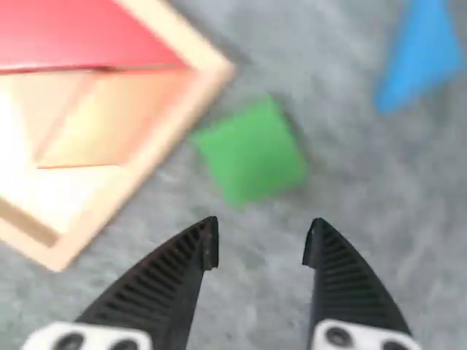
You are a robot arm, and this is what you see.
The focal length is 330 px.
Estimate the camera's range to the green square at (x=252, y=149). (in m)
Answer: roughly 0.132 meters
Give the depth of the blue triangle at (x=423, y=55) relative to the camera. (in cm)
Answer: roughly 12.2 centimeters
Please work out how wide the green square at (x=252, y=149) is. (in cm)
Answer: roughly 4.0 centimeters
